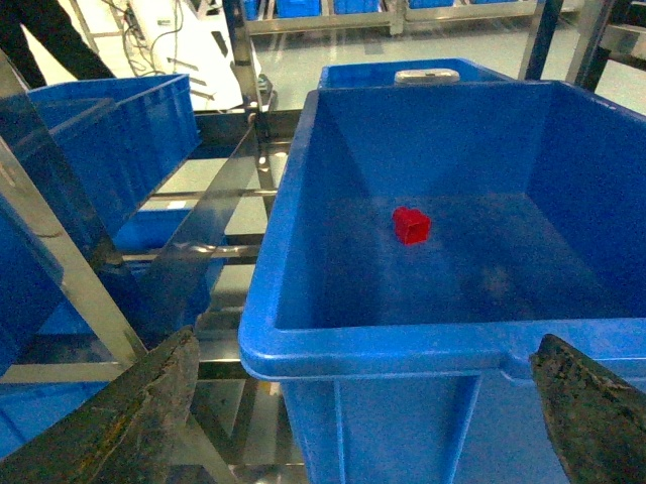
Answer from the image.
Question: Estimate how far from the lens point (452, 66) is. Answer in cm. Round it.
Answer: 89

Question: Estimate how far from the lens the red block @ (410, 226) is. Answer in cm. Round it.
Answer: 52

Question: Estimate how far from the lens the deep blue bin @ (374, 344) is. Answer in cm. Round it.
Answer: 17

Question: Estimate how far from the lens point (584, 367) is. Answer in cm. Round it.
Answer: 8

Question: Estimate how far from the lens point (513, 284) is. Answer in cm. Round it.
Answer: 47

